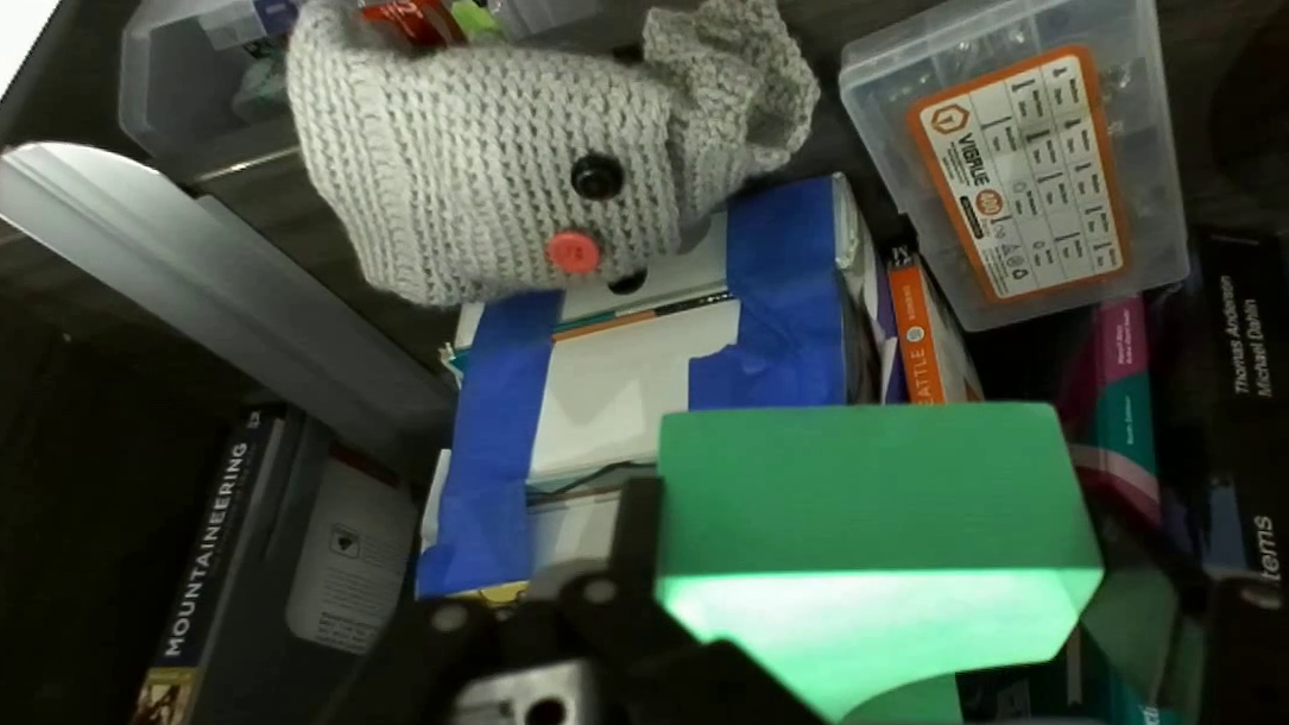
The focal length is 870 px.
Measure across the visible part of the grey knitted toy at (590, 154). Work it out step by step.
Physical size: about 18.5 cm
Opposite edges: (302, 154), (793, 154)
Size in the image = 793 - 302 = 491 px
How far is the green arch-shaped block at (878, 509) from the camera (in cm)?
16.3
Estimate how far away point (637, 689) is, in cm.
9.5
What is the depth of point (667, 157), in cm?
29.0
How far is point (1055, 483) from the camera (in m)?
0.149
